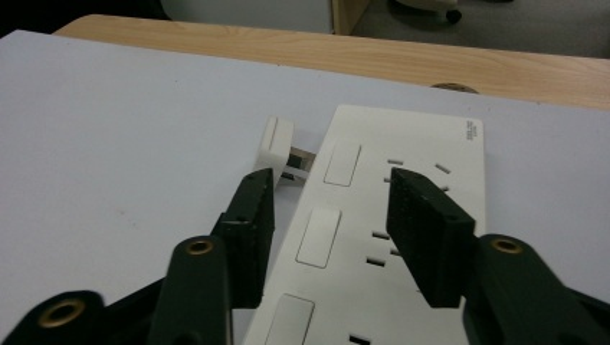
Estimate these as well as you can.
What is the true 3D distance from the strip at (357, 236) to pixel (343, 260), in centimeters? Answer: 1.3
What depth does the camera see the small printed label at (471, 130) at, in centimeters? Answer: 17.1
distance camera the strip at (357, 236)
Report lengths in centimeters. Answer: 14.0
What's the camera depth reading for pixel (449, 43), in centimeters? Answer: 139.4
